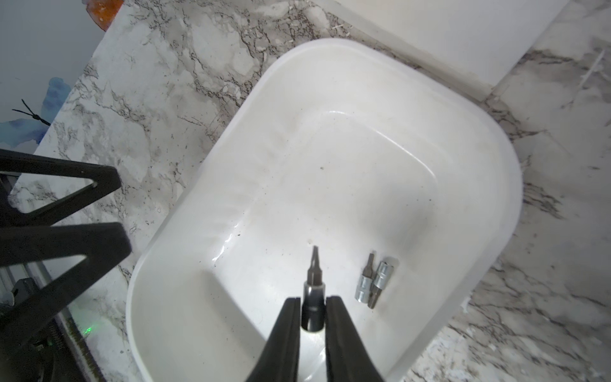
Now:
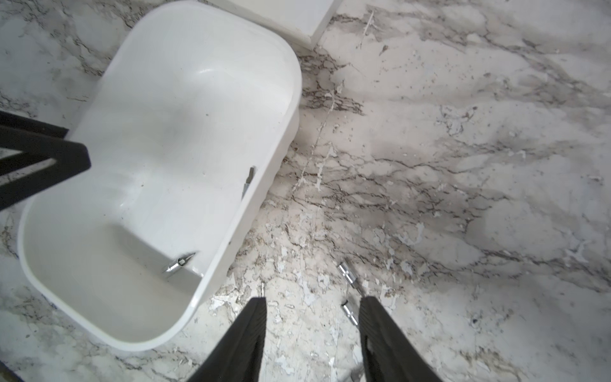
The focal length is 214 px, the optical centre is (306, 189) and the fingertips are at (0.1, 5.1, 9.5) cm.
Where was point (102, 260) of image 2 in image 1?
[194, 316]
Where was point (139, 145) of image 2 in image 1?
[242, 190]
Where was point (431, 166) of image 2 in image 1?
out of view
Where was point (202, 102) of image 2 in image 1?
[317, 150]
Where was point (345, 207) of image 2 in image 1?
[506, 351]
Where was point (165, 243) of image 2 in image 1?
[256, 312]
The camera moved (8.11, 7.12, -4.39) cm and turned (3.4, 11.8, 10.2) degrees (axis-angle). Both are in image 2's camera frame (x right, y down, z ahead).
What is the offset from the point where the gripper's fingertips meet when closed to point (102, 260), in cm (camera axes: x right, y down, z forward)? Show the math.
Match in image 1: (194, 316)
Lens distortion: small
Without the rotation = (194, 316) rotated by (-3.4, -11.8, -10.2) degrees = (155, 379)
Parallax in y = 379 - 260 = 119 px
Pixels from centre = 379 - 189 = 190 px
Depth = (focal length * move down - pixels from centre * move ahead) / parallax = (214 * 7.12 - 190 * (-4.39)) / 119 = (1523.68 - (-834.1)) / 119 = 2357.78 / 119 = 19.8 cm
Right of the camera ~ -19.0 cm
Down from the camera ~ 6.1 cm
Offset = (right, down, depth) - fingertips = (-19.0, 6.1, 19.8) - (0.1, 5.1, 9.5) = (-19.1, 1.0, 10.3) cm
Between the fingers? no
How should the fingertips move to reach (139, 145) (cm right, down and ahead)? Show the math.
Match in image 1: (242, 190)
Lens distortion: small
Without the rotation = (242, 190) rotated by (-3.4, -11.8, -10.2) degrees = (192, 220)
Parallax in y = 220 - 145 = 75 px
Pixels from centre = 220 - 189 = 31 px
Depth = (focal length * move down - pixels from centre * move ahead) / parallax = (214 * 7.12 - 31 * (-4.39)) / 75 = (1523.68 - (-136.09)) / 75 = 1659.77 / 75 = 22.1 cm
Right of the camera ~ -17.4 cm
Down from the camera ~ -4.3 cm
Offset = (right, down, depth) - fingertips = (-17.4, -4.3, 22.1) - (0.1, 5.1, 9.5) = (-17.5, -9.4, 12.6) cm
Between the fingers? no
